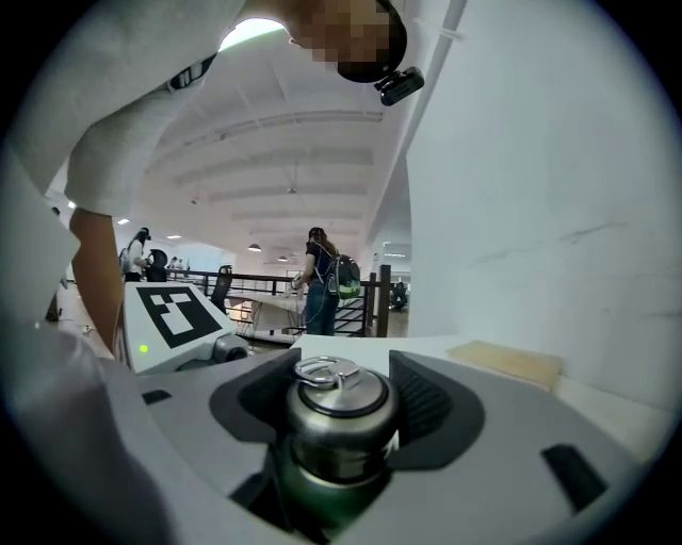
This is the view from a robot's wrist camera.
Input: I need the actual distance from point column 438, row 147 to point column 218, row 294, not the on-screen one. Answer in cm. Reply in plain English.
Output: That's roughly 317.6 centimeters.
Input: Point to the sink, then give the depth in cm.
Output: This image doesn't seem to have a sink in it.
Input: Find the steel lid and give the pixel.
Output: column 338, row 399
